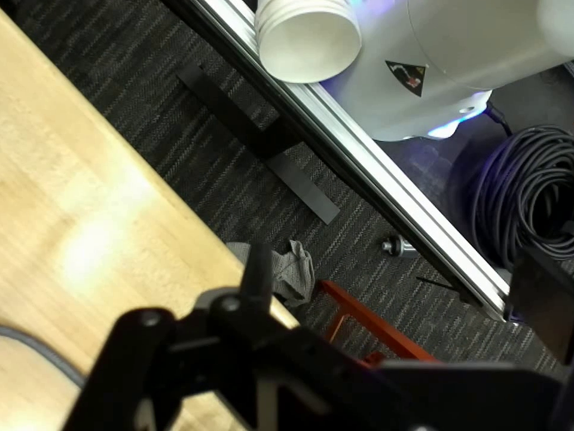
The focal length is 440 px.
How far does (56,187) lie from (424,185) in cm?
32.4

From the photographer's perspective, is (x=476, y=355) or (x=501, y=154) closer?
(x=501, y=154)

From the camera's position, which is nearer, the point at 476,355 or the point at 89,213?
the point at 89,213

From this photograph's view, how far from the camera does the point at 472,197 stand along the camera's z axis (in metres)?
0.424

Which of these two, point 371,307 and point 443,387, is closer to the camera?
point 443,387

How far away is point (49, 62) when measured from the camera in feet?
0.849

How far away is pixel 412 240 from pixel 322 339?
0.384 m

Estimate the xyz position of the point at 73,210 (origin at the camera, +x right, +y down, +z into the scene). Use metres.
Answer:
(-0.125, -0.003, 0.266)

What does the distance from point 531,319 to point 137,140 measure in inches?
43.65

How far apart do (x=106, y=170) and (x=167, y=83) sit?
947mm

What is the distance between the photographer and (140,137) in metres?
1.130

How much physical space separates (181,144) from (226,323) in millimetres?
1090

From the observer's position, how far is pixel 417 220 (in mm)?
415

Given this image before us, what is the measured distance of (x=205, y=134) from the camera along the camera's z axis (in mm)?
1156

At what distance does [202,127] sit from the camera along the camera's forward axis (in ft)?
3.791

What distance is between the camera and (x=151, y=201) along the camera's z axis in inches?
10.82

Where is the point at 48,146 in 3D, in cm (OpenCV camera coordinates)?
(-13.6, -4.0, 26.1)

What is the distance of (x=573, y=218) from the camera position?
441mm

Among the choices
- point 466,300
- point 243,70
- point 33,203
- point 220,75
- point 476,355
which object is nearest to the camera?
point 33,203

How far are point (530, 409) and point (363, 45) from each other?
0.977ft

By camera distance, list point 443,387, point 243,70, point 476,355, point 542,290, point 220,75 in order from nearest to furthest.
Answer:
point 443,387 → point 542,290 → point 243,70 → point 220,75 → point 476,355

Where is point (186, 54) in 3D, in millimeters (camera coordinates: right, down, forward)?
(-258, -415, 1149)

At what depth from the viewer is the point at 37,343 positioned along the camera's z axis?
0.260 m
